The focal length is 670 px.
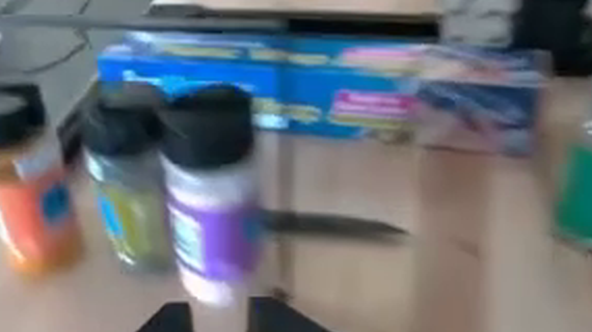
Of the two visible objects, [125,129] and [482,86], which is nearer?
[125,129]

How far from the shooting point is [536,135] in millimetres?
521

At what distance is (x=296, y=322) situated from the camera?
0.094 m

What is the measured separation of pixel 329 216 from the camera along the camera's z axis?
0.472 metres

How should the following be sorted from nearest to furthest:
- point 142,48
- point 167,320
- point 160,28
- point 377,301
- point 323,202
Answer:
point 167,320, point 377,301, point 323,202, point 142,48, point 160,28

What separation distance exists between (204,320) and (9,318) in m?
0.109

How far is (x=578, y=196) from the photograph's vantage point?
44.0cm

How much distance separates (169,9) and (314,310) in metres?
0.429

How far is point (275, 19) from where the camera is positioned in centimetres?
69.1

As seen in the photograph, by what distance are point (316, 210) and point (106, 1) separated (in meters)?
2.486

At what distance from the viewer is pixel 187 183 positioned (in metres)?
0.311

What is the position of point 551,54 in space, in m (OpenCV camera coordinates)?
(0.206, -0.090, 0.615)

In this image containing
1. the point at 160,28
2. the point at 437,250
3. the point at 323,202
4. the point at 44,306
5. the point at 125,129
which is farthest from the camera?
the point at 160,28

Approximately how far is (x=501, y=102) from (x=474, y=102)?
0.017m

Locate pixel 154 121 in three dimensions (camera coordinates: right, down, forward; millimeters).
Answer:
(-68, -21, 318)

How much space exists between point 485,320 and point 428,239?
7.1 centimetres

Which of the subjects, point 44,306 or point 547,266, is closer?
point 44,306

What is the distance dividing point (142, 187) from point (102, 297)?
0.072m

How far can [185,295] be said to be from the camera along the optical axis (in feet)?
1.176

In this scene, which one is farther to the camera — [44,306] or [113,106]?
[44,306]

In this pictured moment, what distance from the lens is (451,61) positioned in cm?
52.6

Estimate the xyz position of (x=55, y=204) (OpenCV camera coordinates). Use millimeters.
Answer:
(-132, 21, 354)

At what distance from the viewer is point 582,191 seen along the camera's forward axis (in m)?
0.436
